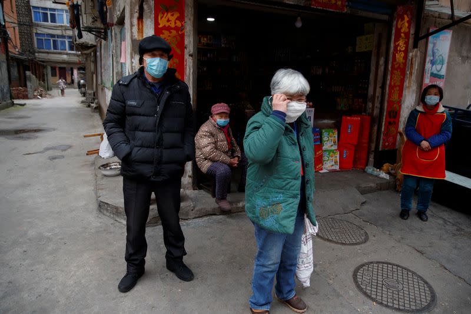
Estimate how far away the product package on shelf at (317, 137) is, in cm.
607.0
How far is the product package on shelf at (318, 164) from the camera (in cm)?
609.8
